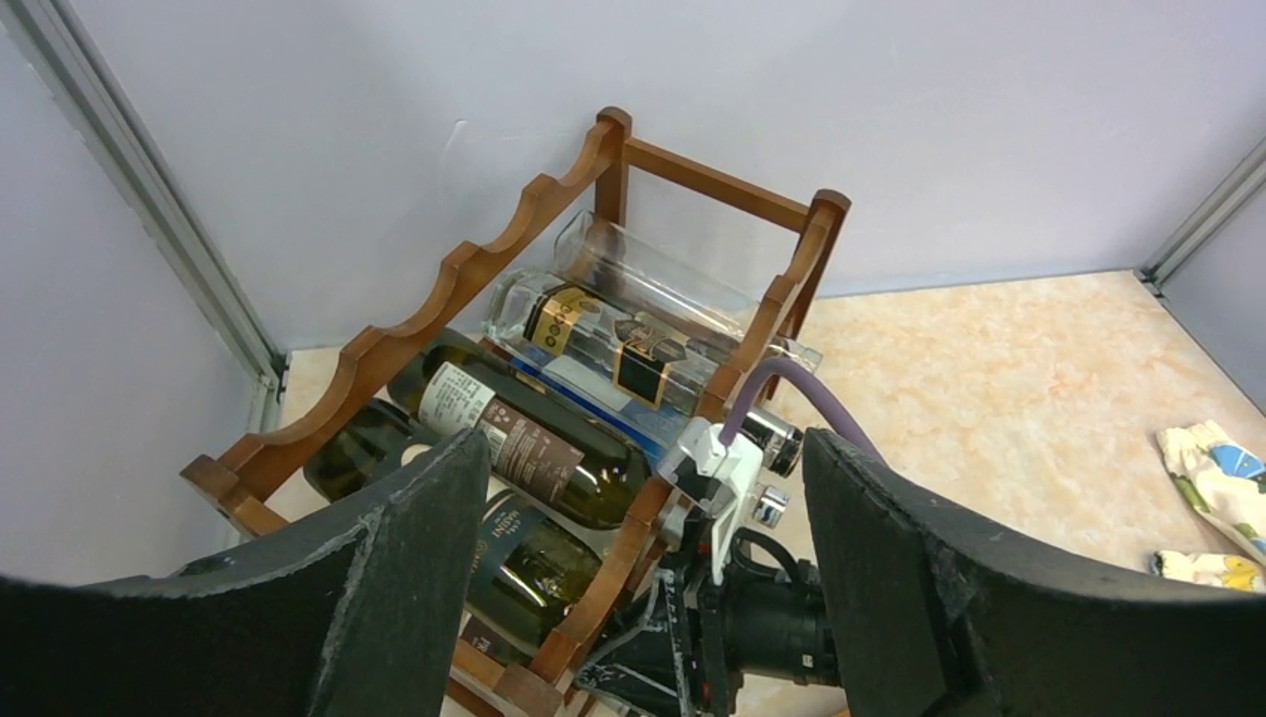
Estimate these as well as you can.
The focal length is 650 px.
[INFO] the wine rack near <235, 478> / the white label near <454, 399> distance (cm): 15
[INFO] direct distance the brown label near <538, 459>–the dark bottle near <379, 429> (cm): 11
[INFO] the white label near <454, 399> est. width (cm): 5
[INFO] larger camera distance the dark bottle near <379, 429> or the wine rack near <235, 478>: dark bottle
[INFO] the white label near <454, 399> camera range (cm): 46
